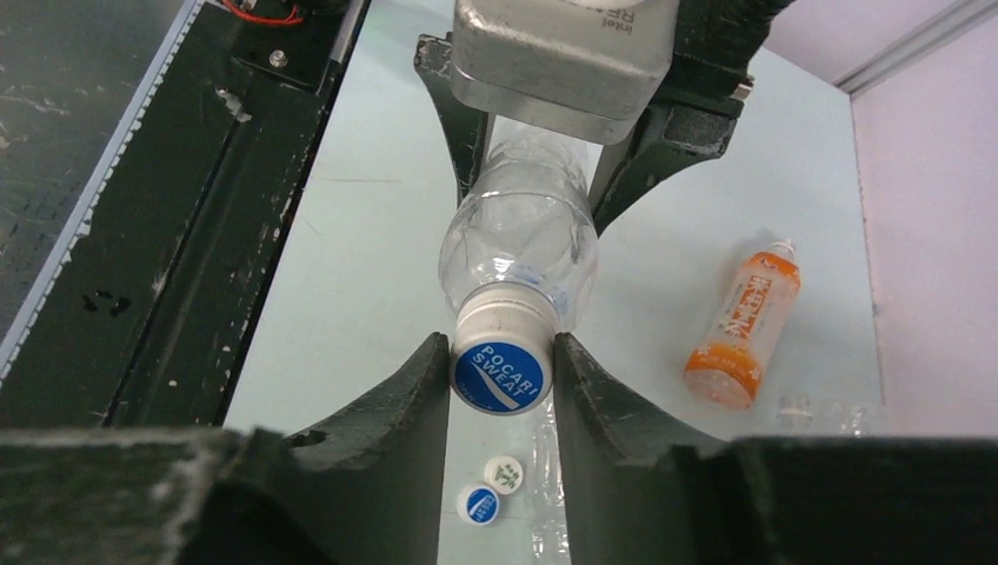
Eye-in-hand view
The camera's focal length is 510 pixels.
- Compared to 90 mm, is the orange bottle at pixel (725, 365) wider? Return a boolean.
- False
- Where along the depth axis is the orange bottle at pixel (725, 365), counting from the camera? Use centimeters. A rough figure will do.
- It's roughly 46 cm from the lens.
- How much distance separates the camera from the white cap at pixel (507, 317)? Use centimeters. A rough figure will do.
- Approximately 14 cm.
